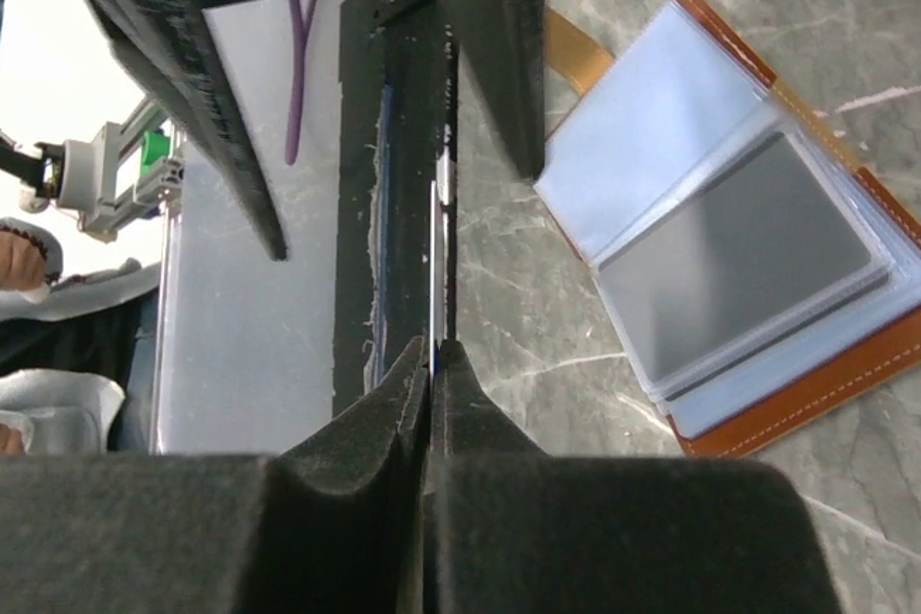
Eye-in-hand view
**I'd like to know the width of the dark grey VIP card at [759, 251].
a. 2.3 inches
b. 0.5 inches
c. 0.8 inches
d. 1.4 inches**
a

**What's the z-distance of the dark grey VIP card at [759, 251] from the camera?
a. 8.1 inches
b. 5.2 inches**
a

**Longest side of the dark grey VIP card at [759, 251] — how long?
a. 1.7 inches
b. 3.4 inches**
b

